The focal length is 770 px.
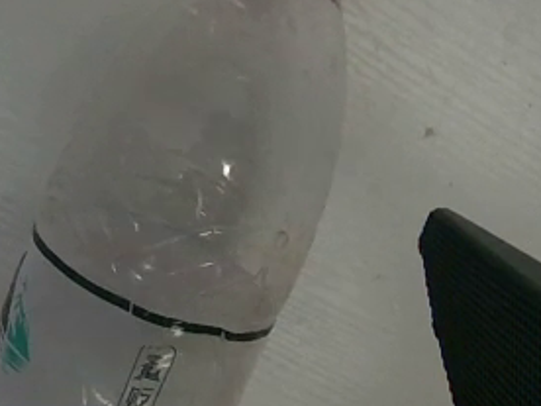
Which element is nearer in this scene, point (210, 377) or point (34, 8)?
point (210, 377)

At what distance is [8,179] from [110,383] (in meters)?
0.08

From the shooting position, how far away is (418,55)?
0.21 metres

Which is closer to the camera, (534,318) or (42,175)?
(534,318)

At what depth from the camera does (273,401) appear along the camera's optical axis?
0.23 meters

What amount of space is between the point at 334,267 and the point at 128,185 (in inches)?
3.33

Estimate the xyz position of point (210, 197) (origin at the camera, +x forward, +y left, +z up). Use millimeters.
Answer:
(162, 13, 1)

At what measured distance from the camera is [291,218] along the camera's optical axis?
179mm

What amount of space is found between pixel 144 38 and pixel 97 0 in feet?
0.07

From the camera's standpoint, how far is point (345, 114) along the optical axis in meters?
0.21

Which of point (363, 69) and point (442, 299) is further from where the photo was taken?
point (363, 69)

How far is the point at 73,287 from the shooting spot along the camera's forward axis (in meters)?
0.16

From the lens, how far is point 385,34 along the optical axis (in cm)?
20.9

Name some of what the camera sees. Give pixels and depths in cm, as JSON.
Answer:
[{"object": "bottle", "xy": [177, 195], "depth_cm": 16.0}]

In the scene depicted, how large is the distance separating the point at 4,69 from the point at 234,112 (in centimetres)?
7.2

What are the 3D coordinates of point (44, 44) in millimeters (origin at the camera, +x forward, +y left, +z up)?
(198, 61, 42)

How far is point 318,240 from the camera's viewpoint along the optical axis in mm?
222

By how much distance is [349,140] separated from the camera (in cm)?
21.6
